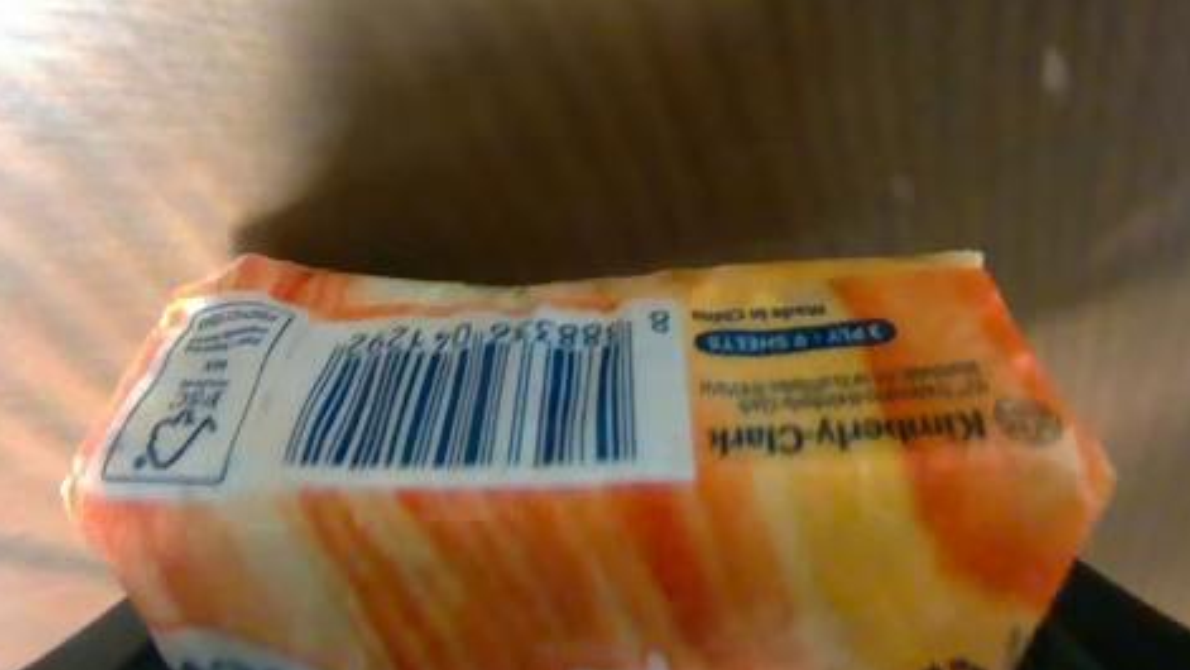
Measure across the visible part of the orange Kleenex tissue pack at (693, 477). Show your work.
Physical size ~ 7.1 cm
Opposite edges: (72, 477), (1110, 477)
Size in the image = 1110 - 72 = 1038 px
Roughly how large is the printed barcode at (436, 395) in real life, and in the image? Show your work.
Physical size ~ 2.4 cm
Opposite edges: (309, 395), (635, 395)
Size in the image = 635 - 309 = 326 px
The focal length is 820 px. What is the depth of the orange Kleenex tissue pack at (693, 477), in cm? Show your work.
Depth = focal length * physical size / size in the image = 820 * 7.1 / 1038 = 5.6 cm
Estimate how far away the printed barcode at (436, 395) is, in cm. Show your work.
Depth = focal length * physical size / size in the image = 820 * 2.4 / 326 = 6.0 cm
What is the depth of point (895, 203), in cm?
9.1
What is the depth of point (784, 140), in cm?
8.2
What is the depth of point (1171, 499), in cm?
16.1
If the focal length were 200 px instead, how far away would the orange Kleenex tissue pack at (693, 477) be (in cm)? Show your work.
Depth = focal length * physical size / size in the image = 200 * 7.1 / 1038 = 1.4 cm
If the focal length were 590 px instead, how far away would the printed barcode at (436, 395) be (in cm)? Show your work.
Depth = focal length * physical size / size in the image = 590 * 2.4 / 326 = 4.3 cm
